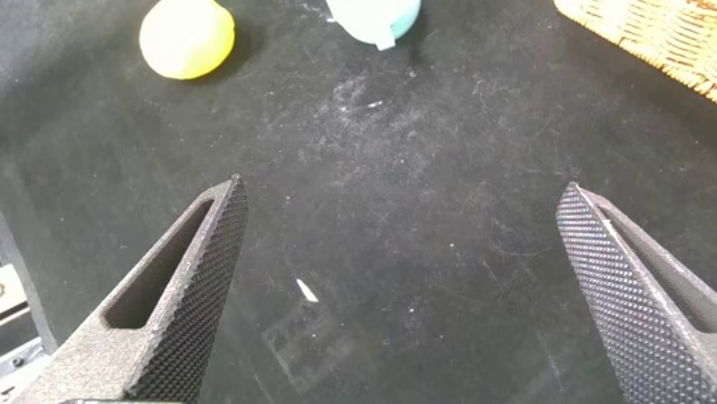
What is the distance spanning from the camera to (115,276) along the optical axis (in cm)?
35.4

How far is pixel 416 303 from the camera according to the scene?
27.3 centimetres

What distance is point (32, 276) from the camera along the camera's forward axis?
0.39 m

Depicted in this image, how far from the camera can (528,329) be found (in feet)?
0.81

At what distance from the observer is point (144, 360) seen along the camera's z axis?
8.1 centimetres

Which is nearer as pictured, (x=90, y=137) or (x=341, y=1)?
(x=341, y=1)

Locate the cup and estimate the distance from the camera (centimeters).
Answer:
(373,0), 31.1 centimeters

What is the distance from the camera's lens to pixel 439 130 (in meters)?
0.31

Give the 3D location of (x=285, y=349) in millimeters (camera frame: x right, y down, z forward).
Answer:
(-49, 99, 289)

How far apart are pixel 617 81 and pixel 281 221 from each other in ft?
0.83

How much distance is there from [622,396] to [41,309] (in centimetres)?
43.9

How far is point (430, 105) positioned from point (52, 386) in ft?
0.94

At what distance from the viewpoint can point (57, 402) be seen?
0.239 feet

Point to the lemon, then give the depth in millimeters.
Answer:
(188, 33), 370 millimeters

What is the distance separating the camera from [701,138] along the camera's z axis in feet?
0.83

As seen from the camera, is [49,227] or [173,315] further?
[49,227]

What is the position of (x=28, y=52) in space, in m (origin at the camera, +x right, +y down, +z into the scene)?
(-0.376, -0.170, 0.502)

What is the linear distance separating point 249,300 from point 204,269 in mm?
212

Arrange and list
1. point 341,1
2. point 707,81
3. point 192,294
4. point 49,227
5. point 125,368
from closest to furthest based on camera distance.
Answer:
point 125,368 < point 192,294 < point 707,81 < point 341,1 < point 49,227
